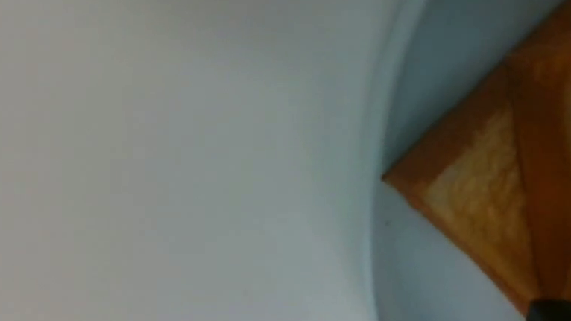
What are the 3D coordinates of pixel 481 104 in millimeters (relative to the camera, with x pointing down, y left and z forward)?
(-11, -37, 126)

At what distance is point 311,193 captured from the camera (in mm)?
134

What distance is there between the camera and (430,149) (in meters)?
0.127

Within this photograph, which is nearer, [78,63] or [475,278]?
[78,63]

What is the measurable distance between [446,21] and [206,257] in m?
0.064

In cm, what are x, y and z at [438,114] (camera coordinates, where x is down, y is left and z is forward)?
(-0.9, -3.0, 13.1)

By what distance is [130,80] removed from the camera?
0.116 meters

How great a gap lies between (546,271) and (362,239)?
0.038 metres

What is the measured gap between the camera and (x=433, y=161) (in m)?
0.124

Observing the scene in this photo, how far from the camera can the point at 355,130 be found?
0.134 meters

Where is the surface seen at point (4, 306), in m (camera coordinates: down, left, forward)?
(0.025, 0.047, 0.119)

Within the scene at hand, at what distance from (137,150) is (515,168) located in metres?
0.069

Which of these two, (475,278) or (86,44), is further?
(475,278)

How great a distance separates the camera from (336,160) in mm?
134

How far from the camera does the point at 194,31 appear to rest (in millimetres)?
118

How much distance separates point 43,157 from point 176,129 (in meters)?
0.022

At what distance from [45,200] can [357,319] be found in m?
0.069

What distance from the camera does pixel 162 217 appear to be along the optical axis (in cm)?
12.5

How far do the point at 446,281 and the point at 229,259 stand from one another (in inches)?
1.89

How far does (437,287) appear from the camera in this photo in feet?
0.470

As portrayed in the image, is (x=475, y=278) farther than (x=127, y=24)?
Yes
